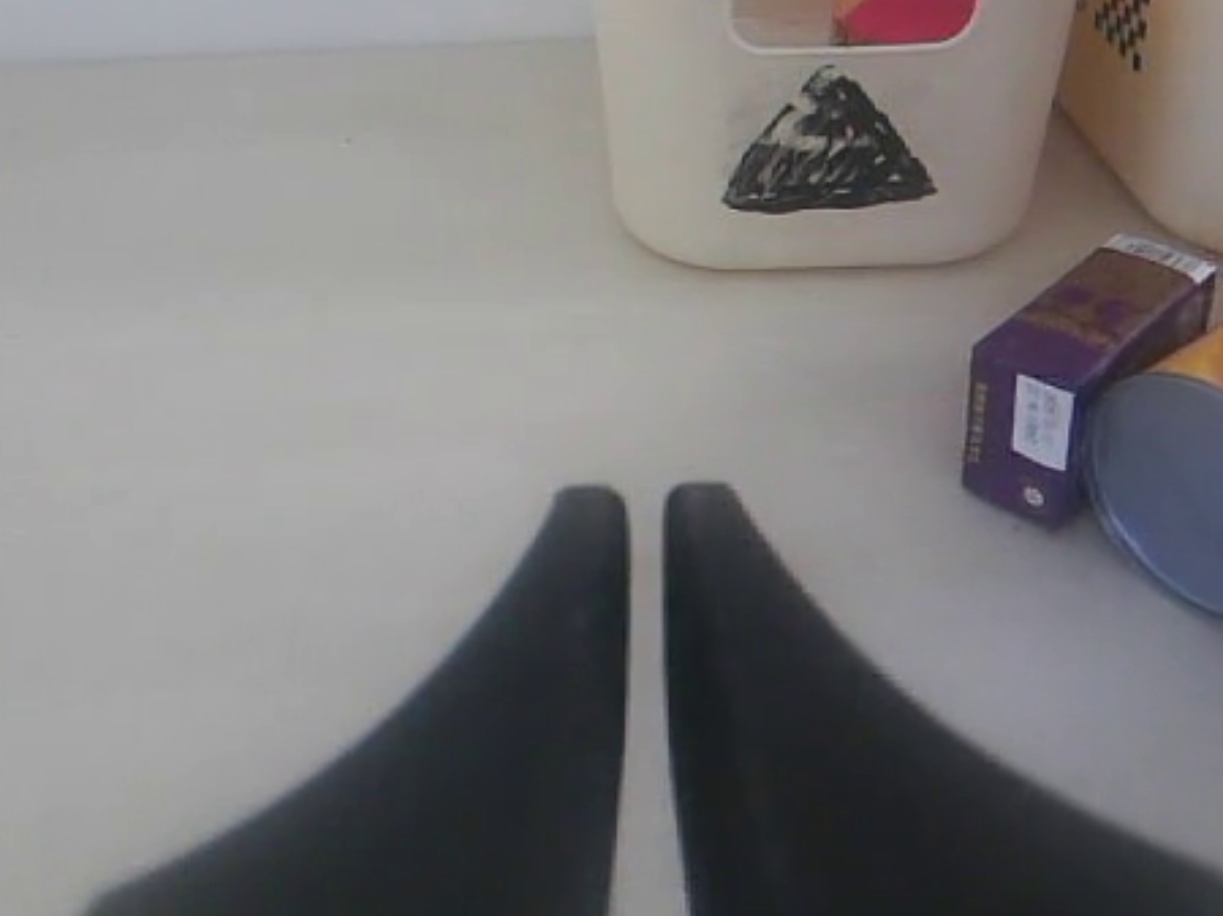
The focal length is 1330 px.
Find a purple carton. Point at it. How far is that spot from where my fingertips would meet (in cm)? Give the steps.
Where the fingertips would meet: pixel (668, 627), depth ≈ 12.0 cm
Purple carton: pixel (1077, 376), depth ≈ 35.6 cm
Forward = object depth - fingertip depth = 35.6 - 12.0 = 23.6 cm
Right of the fingertips ≈ 11.2 cm
Down from the fingertips ≈ -0.4 cm
Total distance = sqrt(forward^2 + right^2 + down^2) = sqrt(23.6^2 + 11.2^2 + (-0.4)^2) = 26.1 cm
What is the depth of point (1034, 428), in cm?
36.5
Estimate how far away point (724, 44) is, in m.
0.432
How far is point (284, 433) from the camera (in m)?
0.425
